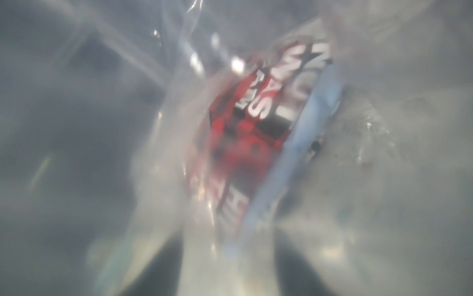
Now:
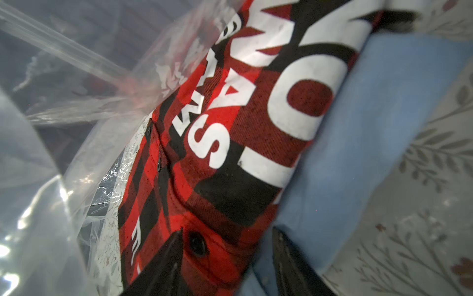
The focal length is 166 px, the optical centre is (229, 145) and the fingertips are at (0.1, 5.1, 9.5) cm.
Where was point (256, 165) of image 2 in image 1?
[283, 112]
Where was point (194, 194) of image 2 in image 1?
[253, 129]
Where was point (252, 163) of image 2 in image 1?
[281, 112]
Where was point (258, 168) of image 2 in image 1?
[284, 113]
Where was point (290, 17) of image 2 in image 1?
[300, 59]
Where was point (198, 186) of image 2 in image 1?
[255, 125]
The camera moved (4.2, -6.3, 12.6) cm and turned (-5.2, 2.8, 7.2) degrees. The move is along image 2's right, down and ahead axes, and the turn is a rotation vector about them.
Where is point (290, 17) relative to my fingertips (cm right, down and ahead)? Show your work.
Match in image 1: (300, 59)
Lens distortion: small, but non-square pixels can throw off triangulation
Estimated depth ≈ 9.3 cm
Right of the camera ≈ 3.5 cm
Down from the camera ≈ -6.6 cm
From the fingertips = (right, down, depth) - fingertips = (3.5, -6.6, 9.3) - (0.1, 5.1, 9.5) = (3.4, -11.7, -0.2) cm
Would closing now pinch that exact spot? no
